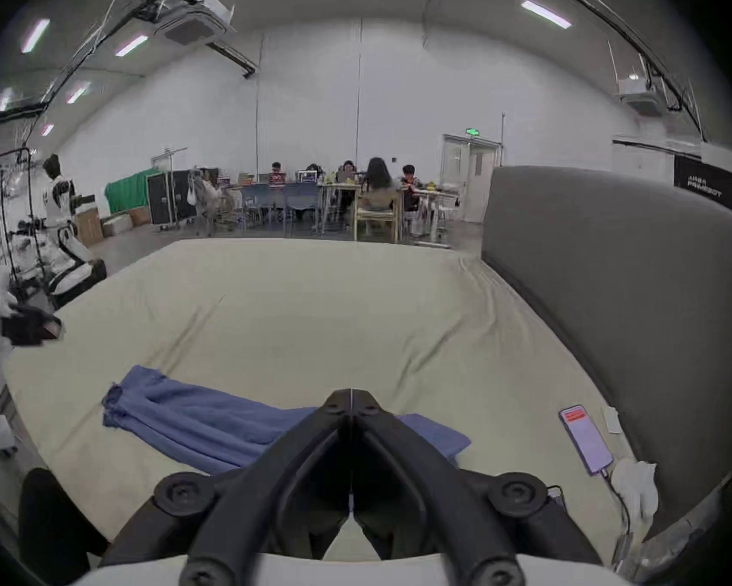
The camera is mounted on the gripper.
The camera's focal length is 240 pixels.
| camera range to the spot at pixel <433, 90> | 439 cm. |
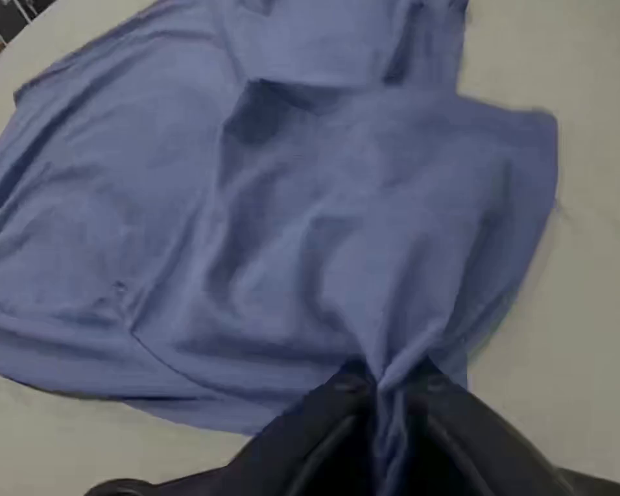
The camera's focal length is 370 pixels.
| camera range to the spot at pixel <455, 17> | 22 cm. |
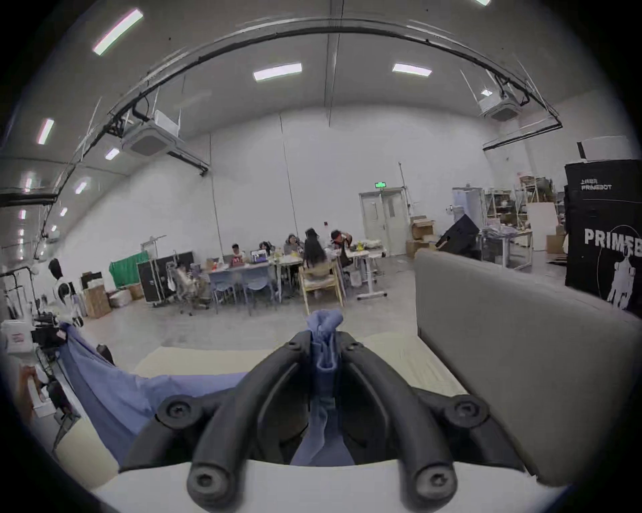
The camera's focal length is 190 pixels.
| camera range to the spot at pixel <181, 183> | 537 cm. |
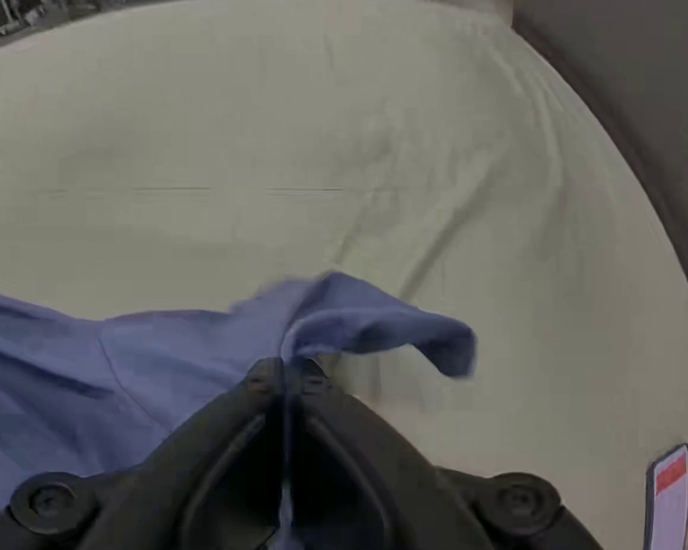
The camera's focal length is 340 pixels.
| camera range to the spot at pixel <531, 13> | 60 cm. |
